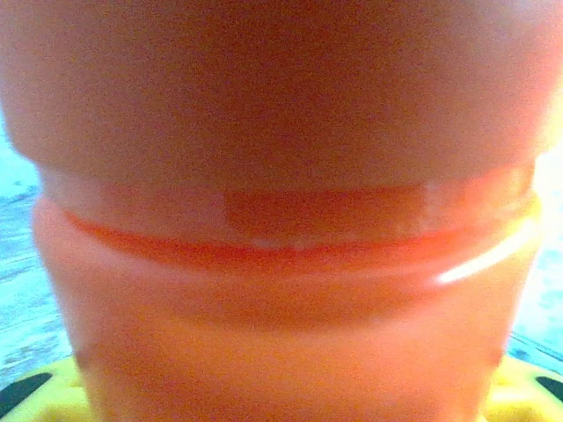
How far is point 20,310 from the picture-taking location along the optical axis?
389 mm

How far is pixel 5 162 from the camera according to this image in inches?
19.85

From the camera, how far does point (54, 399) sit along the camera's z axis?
0.060m

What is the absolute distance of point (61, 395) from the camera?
0.061 metres

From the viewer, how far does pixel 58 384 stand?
63 mm

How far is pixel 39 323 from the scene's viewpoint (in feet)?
1.259

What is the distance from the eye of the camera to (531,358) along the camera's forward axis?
63.2 cm

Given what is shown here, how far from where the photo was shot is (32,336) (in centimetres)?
37.1

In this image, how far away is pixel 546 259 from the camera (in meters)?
0.597
